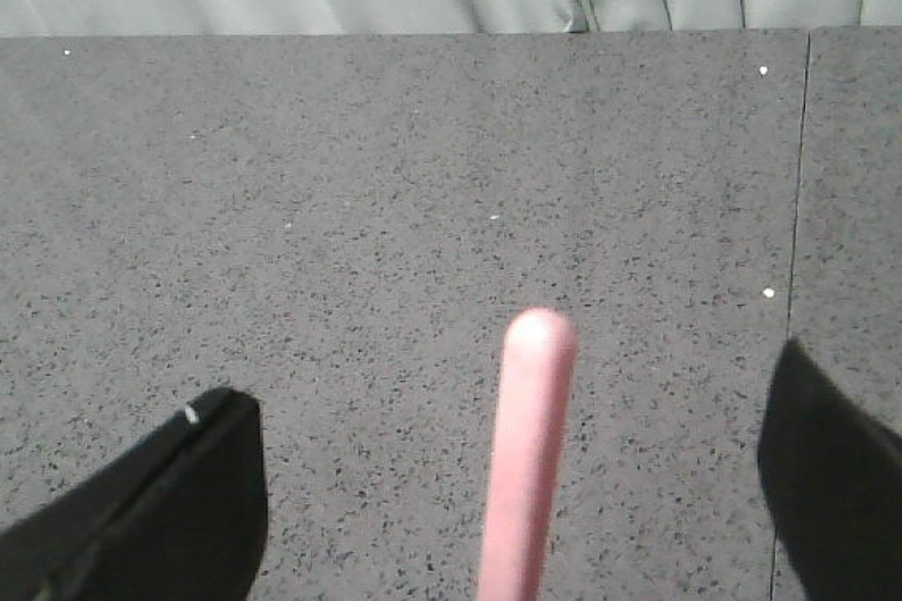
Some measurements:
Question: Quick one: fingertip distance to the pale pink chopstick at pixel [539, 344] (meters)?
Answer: 0.025m

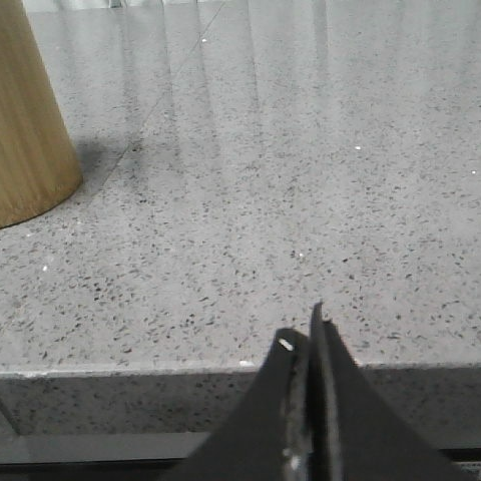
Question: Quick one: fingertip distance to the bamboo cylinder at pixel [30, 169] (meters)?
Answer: 0.198m

